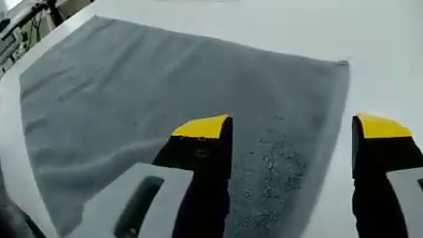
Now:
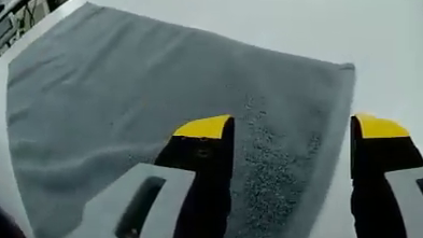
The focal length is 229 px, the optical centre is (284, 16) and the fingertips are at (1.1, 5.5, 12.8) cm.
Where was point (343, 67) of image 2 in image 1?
[338, 64]
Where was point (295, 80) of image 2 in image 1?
[297, 79]
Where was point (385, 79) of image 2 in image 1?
[376, 75]
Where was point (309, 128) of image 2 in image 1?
[307, 126]
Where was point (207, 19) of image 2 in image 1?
[212, 28]
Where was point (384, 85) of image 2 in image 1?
[375, 81]
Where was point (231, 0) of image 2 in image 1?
[236, 9]
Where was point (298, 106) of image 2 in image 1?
[297, 104]
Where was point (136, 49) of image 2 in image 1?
[151, 58]
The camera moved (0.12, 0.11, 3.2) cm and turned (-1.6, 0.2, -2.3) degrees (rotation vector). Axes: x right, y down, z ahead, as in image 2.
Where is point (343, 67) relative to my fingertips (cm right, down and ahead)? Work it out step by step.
Same point in image 1: (338, 64)
Lens distortion: small
Corrected for the turn = (338, 64) rotated by (1.6, -0.2, 2.3) degrees = (335, 59)
Parallax in x = 335 - 343 = -8 px, too small to triangulate
Depth by eye ~ 20.0 cm
Right of the camera ~ 5.4 cm
Down from the camera ~ 4.6 cm
From the fingertips = (right, down, depth) - fingertips = (5.4, 4.6, 20.0) - (1.1, 5.5, 12.8) = (4.3, -0.9, 7.2) cm
If I closed now, would that point be between the fingertips? no
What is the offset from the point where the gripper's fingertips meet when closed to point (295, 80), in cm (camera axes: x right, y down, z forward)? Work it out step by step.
Same point in image 1: (297, 79)
Lens distortion: small
Corrected for the turn = (297, 79) rotated by (1.6, -0.2, 2.3) degrees = (294, 73)
Parallax in y = 73 - 80 = -7 px, too small to triangulate
Depth by eye ~ 19.4 cm
Right of the camera = (x - centre x) * depth / focal length = (295 - 284) * 19.4 / 229 = 0.9 cm
Down from the camera = (y - centre y) * depth / focal length = (80 - 16) * 19.4 / 229 = 5.4 cm
From the fingertips = (right, down, depth) - fingertips = (0.9, 5.4, 19.4) - (1.1, 5.5, 12.8) = (-0.2, -0.1, 6.6) cm
If I closed now, would that point be between the fingertips? no
